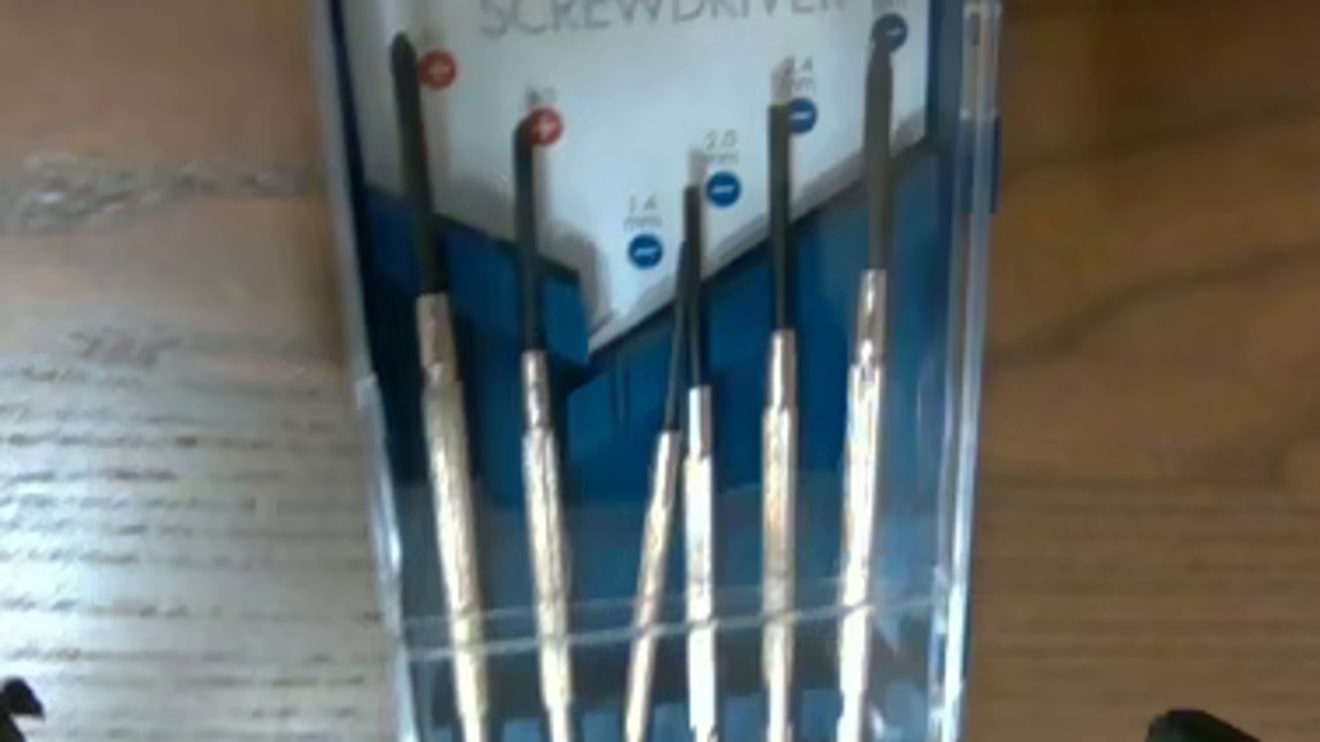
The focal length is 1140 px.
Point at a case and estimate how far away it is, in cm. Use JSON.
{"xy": [663, 40], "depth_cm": 12.0}
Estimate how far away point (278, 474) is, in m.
0.140
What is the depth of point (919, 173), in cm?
12.8
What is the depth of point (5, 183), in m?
0.126
